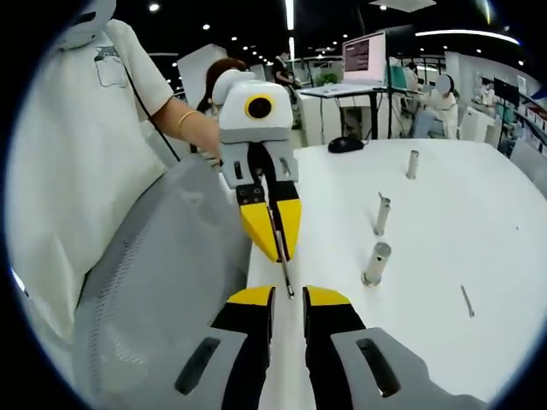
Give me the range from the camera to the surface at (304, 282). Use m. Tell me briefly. Roughly 0.216 m from the viewpoint.
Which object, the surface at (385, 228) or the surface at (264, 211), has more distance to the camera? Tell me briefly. I'd go with the surface at (385, 228).
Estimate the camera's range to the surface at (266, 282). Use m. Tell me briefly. Estimated at 0.227 m.
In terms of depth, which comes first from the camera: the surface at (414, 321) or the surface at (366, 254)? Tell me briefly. I'd say the surface at (414, 321).
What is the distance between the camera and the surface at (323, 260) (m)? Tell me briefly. The camera is 0.237 m from the surface at (323, 260).
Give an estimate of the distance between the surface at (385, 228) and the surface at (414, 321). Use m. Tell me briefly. Roughly 0.153 m.
